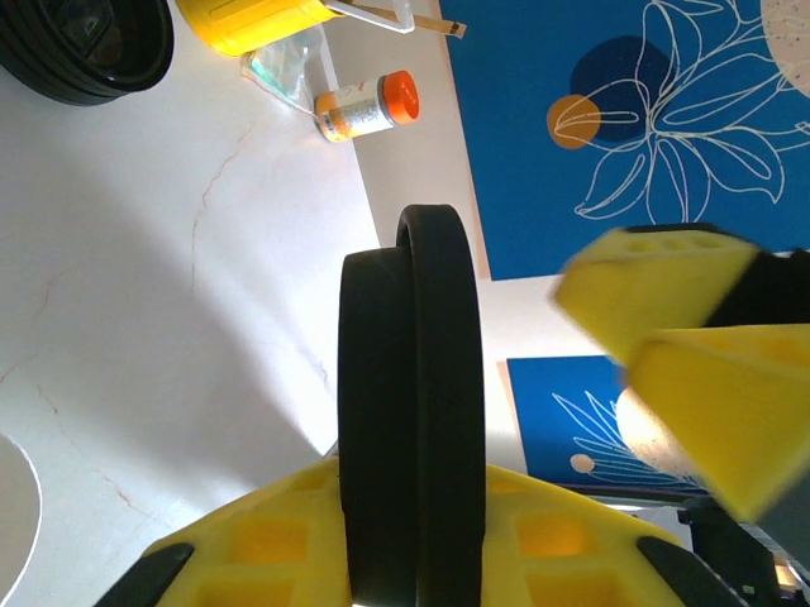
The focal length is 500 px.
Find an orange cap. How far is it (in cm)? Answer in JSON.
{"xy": [400, 94], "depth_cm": 51.4}
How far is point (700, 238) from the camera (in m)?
0.159
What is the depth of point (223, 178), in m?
0.425
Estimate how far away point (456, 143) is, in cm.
63.5
